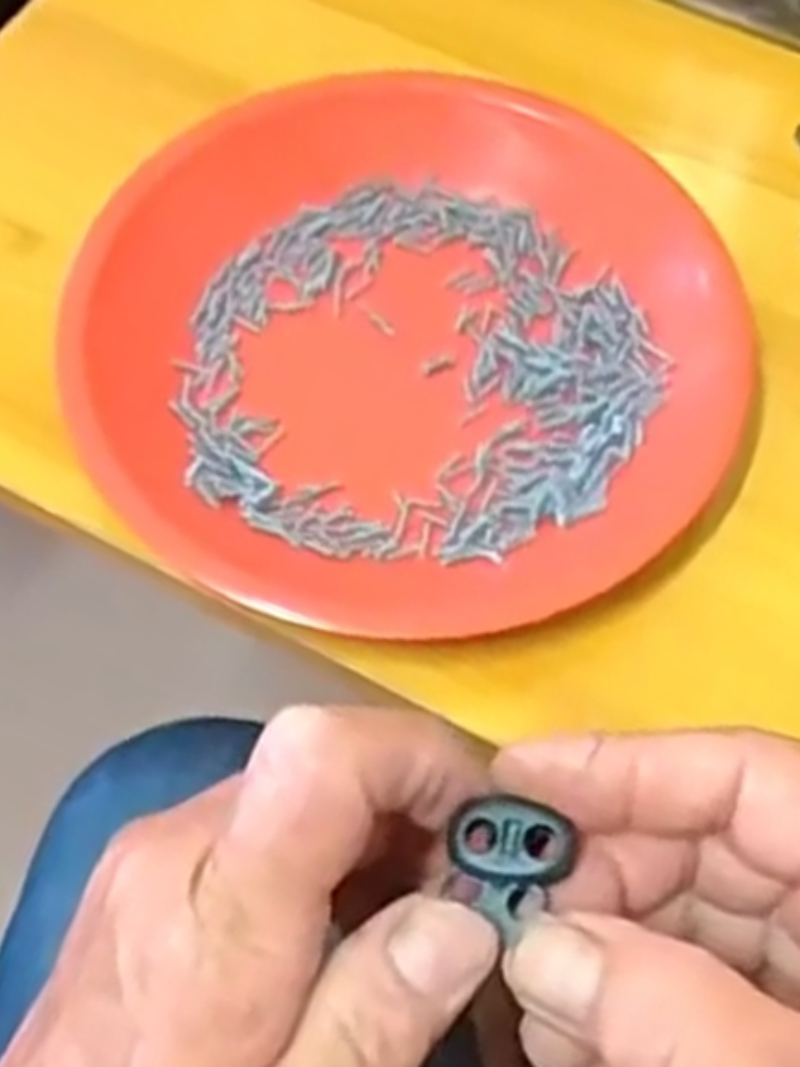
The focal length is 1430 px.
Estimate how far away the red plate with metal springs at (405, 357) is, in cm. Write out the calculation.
Endpoints: (56, 357), (754, 357)
Actual span ≈ 20.6 cm
Span in pixels = 754 - 56 = 698 px
Depth = focal length * actual span / span in pixels = 1430 * 20.6 / 698 = 42.2 cm
